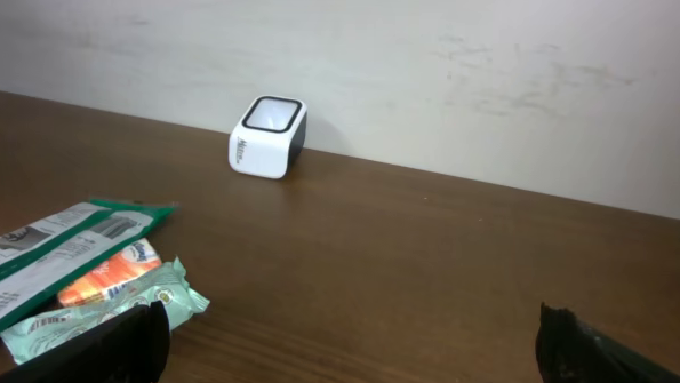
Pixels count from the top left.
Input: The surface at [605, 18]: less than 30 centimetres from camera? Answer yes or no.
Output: No.
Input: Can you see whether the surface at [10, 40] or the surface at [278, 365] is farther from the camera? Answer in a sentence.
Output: The surface at [10, 40] is further.
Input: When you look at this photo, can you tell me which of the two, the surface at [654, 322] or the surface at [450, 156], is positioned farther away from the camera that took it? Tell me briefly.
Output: The surface at [450, 156], I'd say.
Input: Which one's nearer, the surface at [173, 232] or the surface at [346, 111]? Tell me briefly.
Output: Should be the surface at [173, 232].
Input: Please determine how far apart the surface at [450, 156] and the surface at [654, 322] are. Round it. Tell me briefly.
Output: About 34 centimetres, straight-line.
